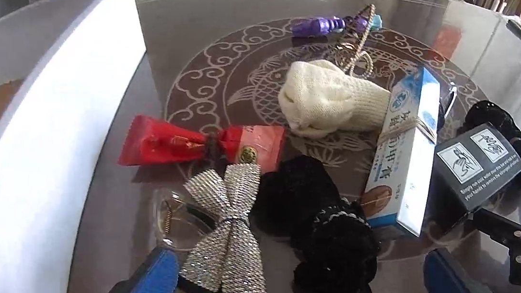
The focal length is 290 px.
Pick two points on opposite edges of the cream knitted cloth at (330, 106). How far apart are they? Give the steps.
True size ≈ 5.5 cm
Edge pixels: (318, 137), (345, 73)
Apparent size = √((345 − 318)² + (137 − 73)²) = 69 px
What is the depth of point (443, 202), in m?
0.19
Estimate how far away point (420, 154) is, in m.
0.18
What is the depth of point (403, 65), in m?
0.32
